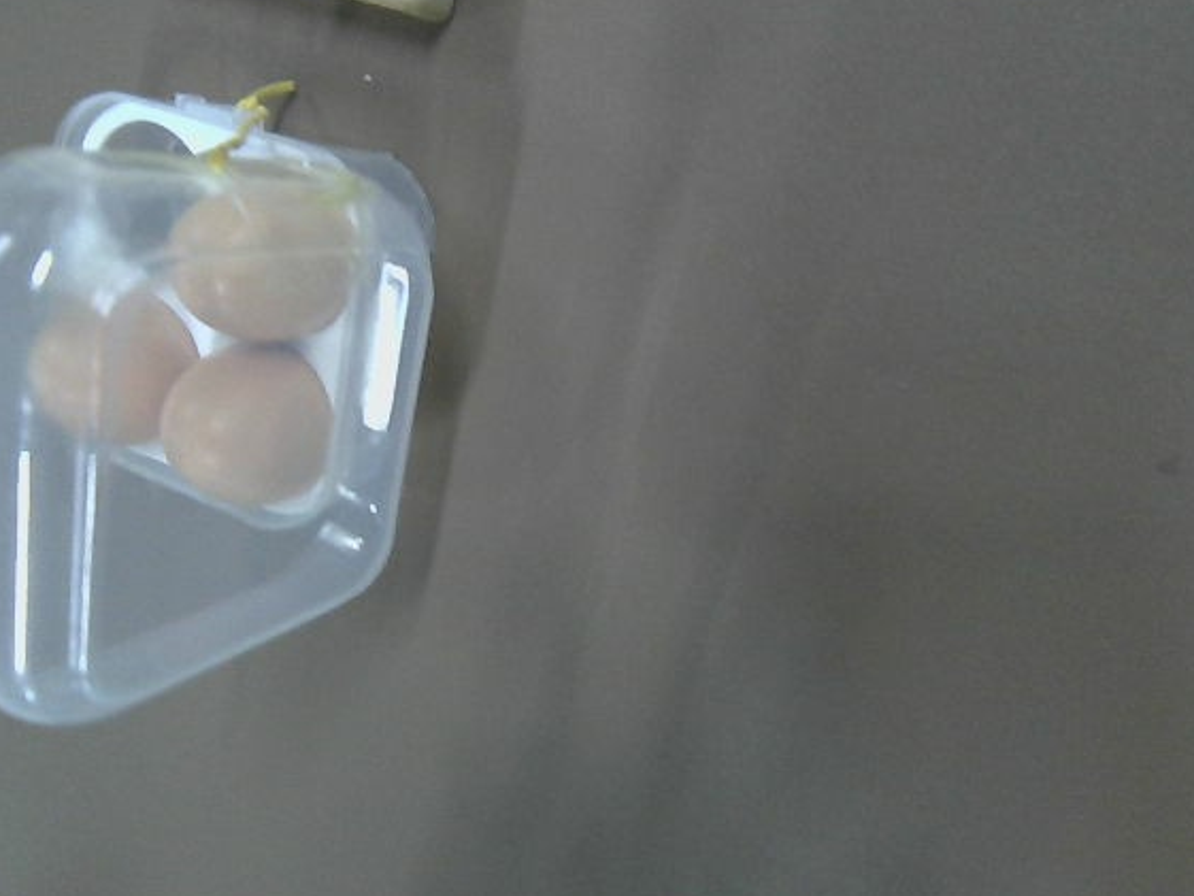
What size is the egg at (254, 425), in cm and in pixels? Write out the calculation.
Physical size ≈ 4.4 cm
Opposite edges: (160, 425), (330, 425)
Apparent size = 330 - 160 = 170 px
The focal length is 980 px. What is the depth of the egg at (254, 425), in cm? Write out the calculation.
Distance from the camera = focal length · physical size / apparent size = 980 · 4.4 / 170 = 25.4 cm
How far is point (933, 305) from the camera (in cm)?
21.5
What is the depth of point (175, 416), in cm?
24.8
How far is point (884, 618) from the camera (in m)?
0.237
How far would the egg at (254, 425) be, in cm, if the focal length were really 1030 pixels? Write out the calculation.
Distance from the camera = focal length · physical size / apparent size = 1030 · 4.4 / 170 = 26.7 cm
